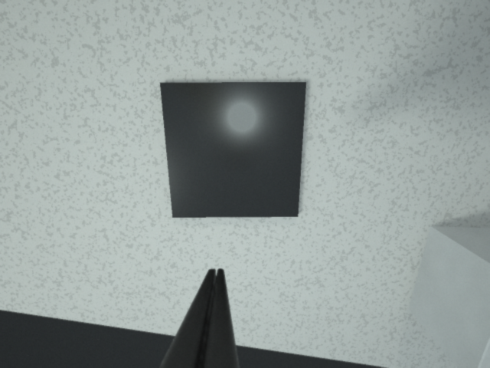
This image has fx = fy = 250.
the tile at (233, 148) separation from fingertips	5.1 inches
Wrist camera up/down from the gripper's centerline toward the spot at (342, 334)	down
the spot at (277, 212) from gripper fingertips	5.3 inches
gripper advance to level with the spot at (342, 334)	5.1 inches
distance camera to the spot at (439, 256)	8.5 inches
sideways alignment to the spot at (342, 334)	right 4.4 inches
left or right from the fingertips to the spot at (439, 256)	right
